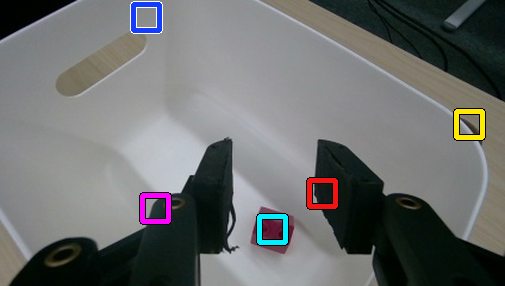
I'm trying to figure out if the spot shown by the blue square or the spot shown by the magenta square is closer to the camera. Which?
The spot shown by the magenta square

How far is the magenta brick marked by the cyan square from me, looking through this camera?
Approximately 220mm

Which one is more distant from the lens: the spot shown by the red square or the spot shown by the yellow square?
The spot shown by the yellow square

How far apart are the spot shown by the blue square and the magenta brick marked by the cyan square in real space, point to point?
Approximately 209mm

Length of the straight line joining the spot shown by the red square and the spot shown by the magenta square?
Approximately 52mm

